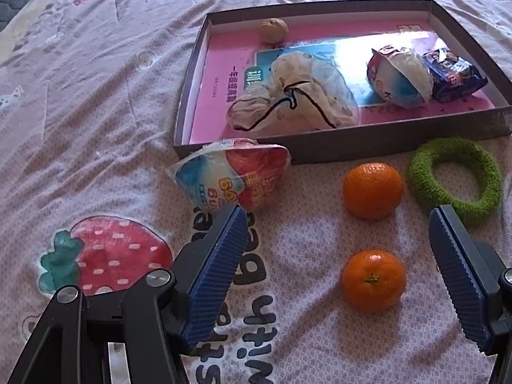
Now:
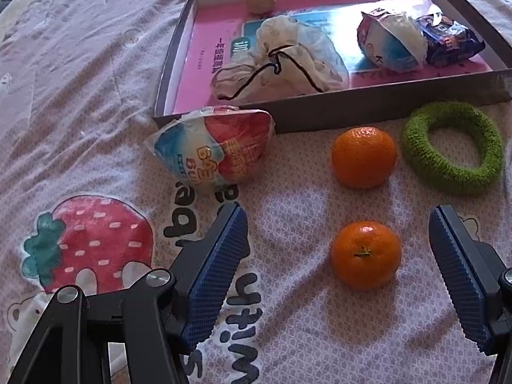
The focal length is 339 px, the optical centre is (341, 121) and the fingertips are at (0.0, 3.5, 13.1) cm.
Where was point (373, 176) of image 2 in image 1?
[381, 207]
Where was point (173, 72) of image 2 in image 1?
[189, 100]
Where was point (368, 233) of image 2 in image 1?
[376, 260]
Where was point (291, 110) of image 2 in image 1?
[305, 144]
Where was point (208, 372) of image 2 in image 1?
out of view
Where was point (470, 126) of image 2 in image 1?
[471, 161]
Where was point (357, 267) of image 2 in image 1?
[366, 291]
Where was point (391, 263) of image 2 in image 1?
[397, 287]
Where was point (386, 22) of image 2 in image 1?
[396, 60]
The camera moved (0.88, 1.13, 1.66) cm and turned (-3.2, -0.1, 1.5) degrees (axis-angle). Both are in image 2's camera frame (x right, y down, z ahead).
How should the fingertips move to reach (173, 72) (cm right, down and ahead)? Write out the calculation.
In image 1: (189, 100)
Lens distortion: too large to triangulate
Estimated depth ≈ 26.8 cm
Right of the camera ≈ -14.7 cm
Down from the camera ≈ -4.3 cm
Offset = (right, down, depth) - fingertips = (-14.7, -4.3, 26.8) - (0.0, 3.5, 13.1) = (-14.7, -7.8, 13.7) cm
Is that point where the fingertips would close? no
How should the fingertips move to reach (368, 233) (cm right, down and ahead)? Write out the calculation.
In image 1: (376, 260)
Lens distortion: too large to triangulate
Estimated depth ≈ 17.5 cm
Right of the camera ≈ 1.4 cm
Down from the camera ≈ 6.0 cm
Offset = (right, down, depth) - fingertips = (1.4, 6.0, 17.5) - (0.0, 3.5, 13.1) = (1.4, 2.5, 4.4) cm
Is that point where the fingertips would close? no
